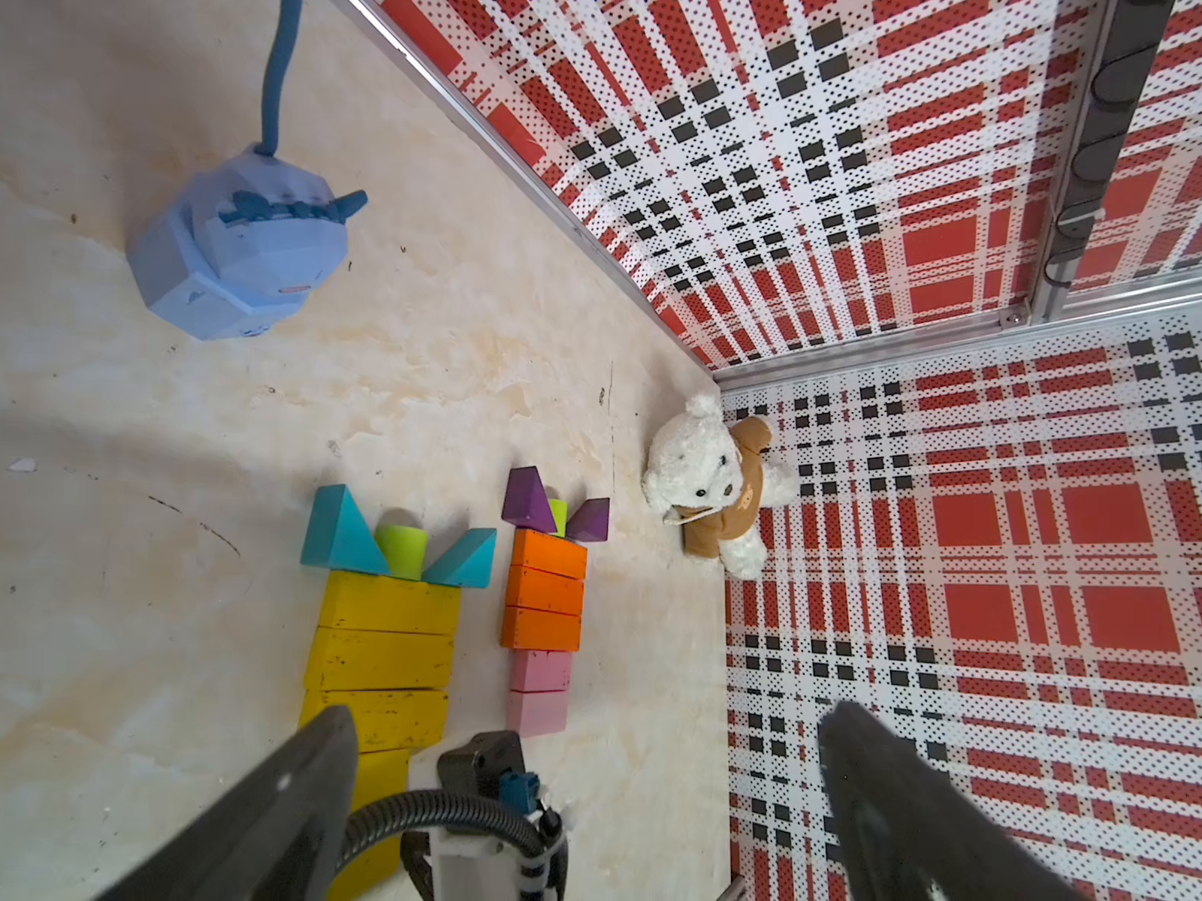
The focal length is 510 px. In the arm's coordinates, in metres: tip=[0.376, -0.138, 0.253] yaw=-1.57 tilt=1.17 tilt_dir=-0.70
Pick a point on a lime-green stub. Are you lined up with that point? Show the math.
Lime-green stub: pixel (403, 550)
Spot straight below the gripper: (136, 671)
Offset right in the picture ≈ 0.118 m
Offset up in the picture ≈ 0.059 m
Picture right, in the arm's axes = (cos(yaw), sin(yaw)) = (cos(-1.57), sin(-1.57)) = (0.001, -1.000)
Picture up, in the arm's axes = (-sin(yaw), cos(yaw)) = (1.000, 0.001)
Move = offset right × picture right + offset up × picture up = 0.118 × (0.001, -1.000) + 0.059 × (1.000, 0.001) = (0.059, -0.118) m
Target = tip + move = (0.376, -0.138) + (0.059, -0.118) = (0.435, -0.256) m
Distance to move = √(0.059² + (-0.118)²) = 0.132 m
Lined up (within 0.02 m)? 0.132 ≥ 0.02, so no
